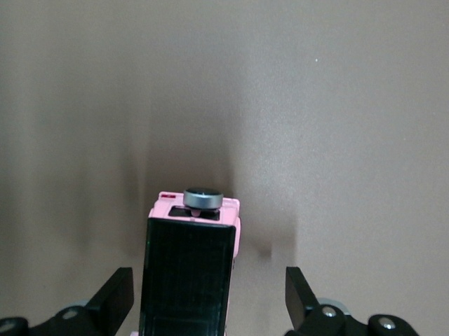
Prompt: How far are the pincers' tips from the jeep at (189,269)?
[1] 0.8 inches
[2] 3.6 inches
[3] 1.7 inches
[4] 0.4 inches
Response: [3] 1.7 inches

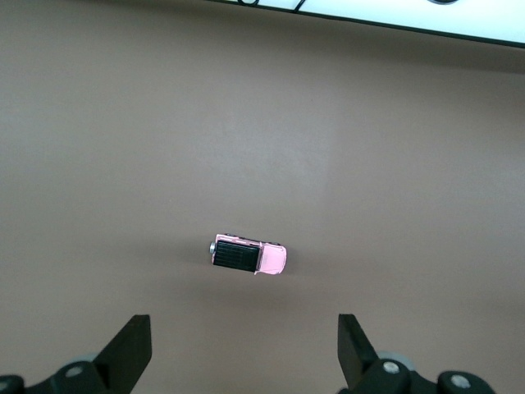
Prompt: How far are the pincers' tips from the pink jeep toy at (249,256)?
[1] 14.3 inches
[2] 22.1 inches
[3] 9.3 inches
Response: [1] 14.3 inches

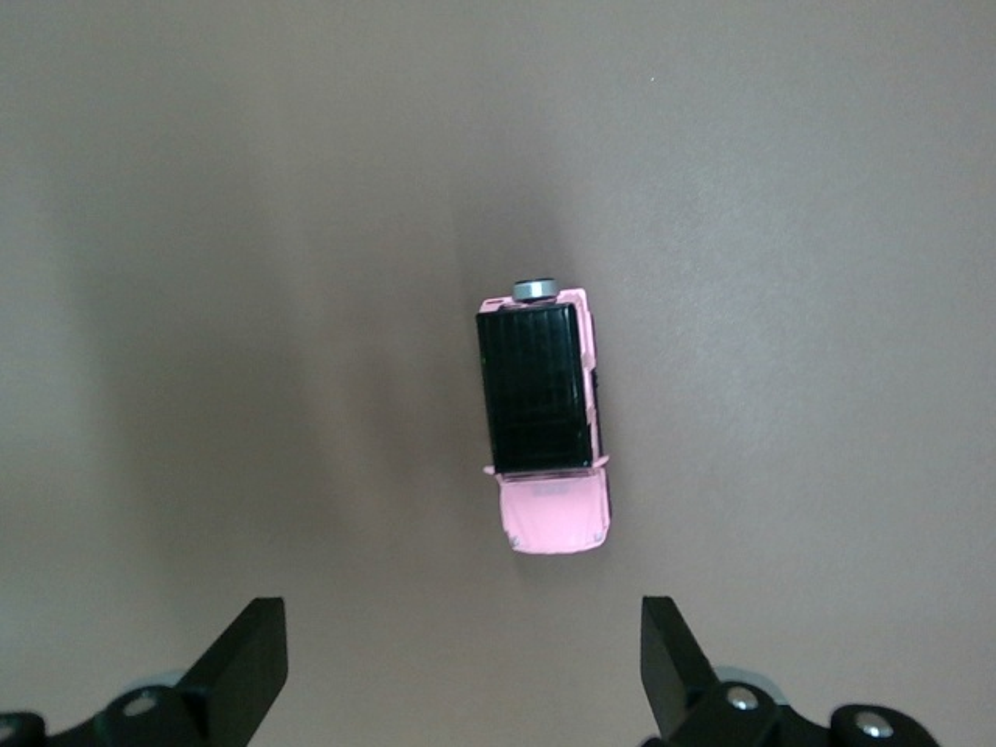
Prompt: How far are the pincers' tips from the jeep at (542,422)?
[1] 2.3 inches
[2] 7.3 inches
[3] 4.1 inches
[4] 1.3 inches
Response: [3] 4.1 inches

